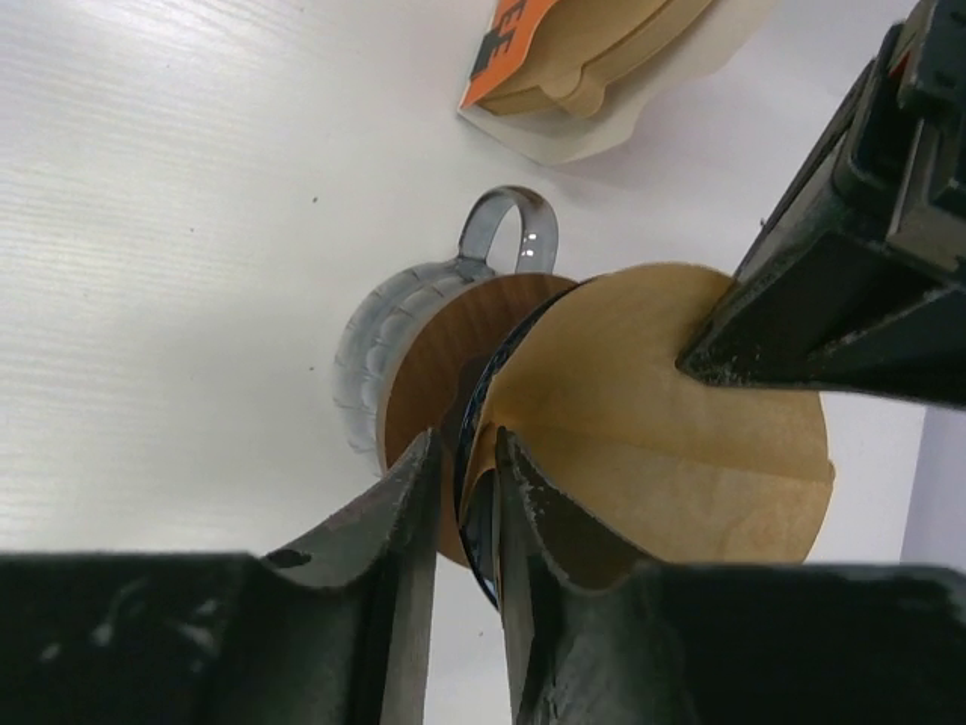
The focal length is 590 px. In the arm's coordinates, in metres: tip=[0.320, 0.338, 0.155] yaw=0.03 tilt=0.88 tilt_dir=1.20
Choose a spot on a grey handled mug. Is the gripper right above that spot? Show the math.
Grey handled mug: pixel (370, 355)
Going straight down, the gripper lands at: (407, 419)
Error right in the image: about 0.010 m (measured in the arm's xy plane; from this camera angle, the point appears left of the landing spot)
Error up in the image: about 0.016 m
Image right, in the arm's axes = (cos(yaw), sin(yaw)) = (cos(0.03), sin(0.03)) = (1.000, 0.030)
Image up, in the arm's axes = (-sin(yaw), cos(yaw)) = (-0.030, 1.000)
Move = error right * image right + error up * image up = 0.010 * (1.000, 0.030) + 0.016 * (-0.030, 1.000) = (0.010, 0.016) m
Target = tip + move = (0.320, 0.338) + (0.010, 0.016) = (0.330, 0.354) m
Distance to move = sqrt(0.010^2 + 0.016^2) = 0.019 m
Lined up (within 0.02 m)? 0.019 < 0.02, so yes
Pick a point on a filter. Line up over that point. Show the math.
Filter: pixel (666, 422)
Going straight down, the gripper lands at: (407, 419)
Error right in the image: about 0.060 m
Error up in the image: about 0.003 m
Image right, in the arm's axes = (cos(yaw), sin(yaw)) = (cos(0.03), sin(0.03)) = (1.000, 0.030)
Image up, in the arm's axes = (-sin(yaw), cos(yaw)) = (-0.030, 1.000)
Move = error right * image right + error up * image up = 0.060 * (1.000, 0.030) + 0.003 * (-0.030, 1.000) = (0.060, 0.005) m
Target = tip + move = (0.320, 0.338) + (0.060, 0.005) = (0.380, 0.343) m
Distance to move = sqrt(0.060^2 + 0.005^2) = 0.060 m
Lined up already (within 0.02 m)? 0.060 >= 0.02, so no
